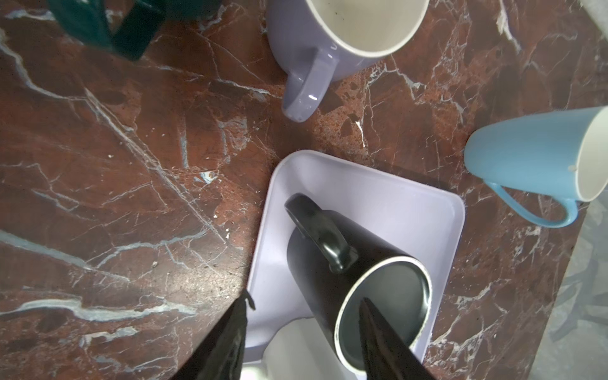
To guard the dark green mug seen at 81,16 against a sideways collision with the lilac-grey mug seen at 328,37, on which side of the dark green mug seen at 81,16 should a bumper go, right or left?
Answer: right
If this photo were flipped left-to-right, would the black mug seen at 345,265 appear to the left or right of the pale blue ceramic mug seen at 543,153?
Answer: right
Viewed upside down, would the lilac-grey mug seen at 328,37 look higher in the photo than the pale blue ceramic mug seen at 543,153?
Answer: no
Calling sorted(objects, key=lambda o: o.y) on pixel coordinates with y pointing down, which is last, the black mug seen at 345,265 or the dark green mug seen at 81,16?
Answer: the black mug
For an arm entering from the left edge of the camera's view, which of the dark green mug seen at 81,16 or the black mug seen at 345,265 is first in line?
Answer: the dark green mug
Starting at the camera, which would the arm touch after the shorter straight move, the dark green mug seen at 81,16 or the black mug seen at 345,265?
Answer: the dark green mug
